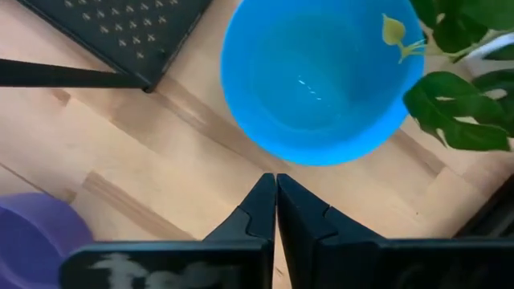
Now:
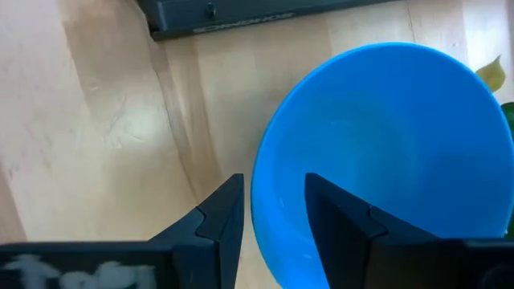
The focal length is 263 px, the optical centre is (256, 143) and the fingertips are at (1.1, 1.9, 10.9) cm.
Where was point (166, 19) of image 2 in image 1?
[147, 78]
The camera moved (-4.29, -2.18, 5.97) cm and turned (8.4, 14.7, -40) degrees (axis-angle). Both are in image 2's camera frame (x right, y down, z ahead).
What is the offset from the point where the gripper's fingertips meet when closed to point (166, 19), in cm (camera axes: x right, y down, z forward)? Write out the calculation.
Match in image 1: (147, 78)
Lens distortion: small
With the camera's turn undone = (147, 78) rotated by (-8.4, -14.7, 40) degrees = (134, 28)
Shift in x = 134 - 166 = -32 px
Pixels from centre = 134 - 256 = -122 px
Depth = (focal length × move right - pixels from centre × move ahead) / shift = (263 × (-4.29) - (-122) × 5.97) / (-32) = (-1128.27 - (-728.34)) / (-32) = -399.93 / (-32) = 12.5 cm
Right of the camera = (x - centre x) × depth / focal length = (166 - 256) × 12.5 / 263 = -4.3 cm
Down from the camera = (y - centre y) × depth / focal length = (19 - 143) × 12.5 / 263 = -5.9 cm
From the fingertips = (right, down, depth) - fingertips = (-4.3, -5.9, 12.5) - (1.1, 1.9, 10.9) = (-5.4, -7.8, 1.6) cm
If I closed now, would that point be between the fingertips? no
